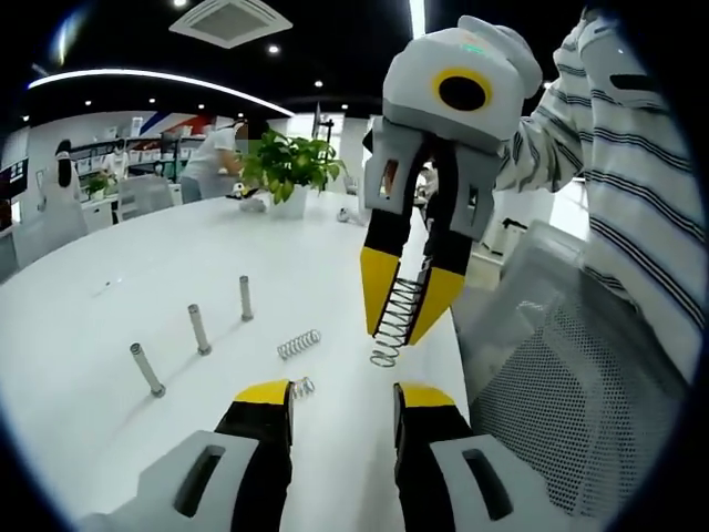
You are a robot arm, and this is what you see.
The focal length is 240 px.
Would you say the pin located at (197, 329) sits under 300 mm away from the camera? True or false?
True

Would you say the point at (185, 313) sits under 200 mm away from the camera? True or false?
False

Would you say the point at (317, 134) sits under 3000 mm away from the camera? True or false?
True

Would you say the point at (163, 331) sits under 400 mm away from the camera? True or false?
True

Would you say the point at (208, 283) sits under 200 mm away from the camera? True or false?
False

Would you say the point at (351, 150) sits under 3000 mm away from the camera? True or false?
False

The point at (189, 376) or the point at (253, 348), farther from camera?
The point at (253, 348)

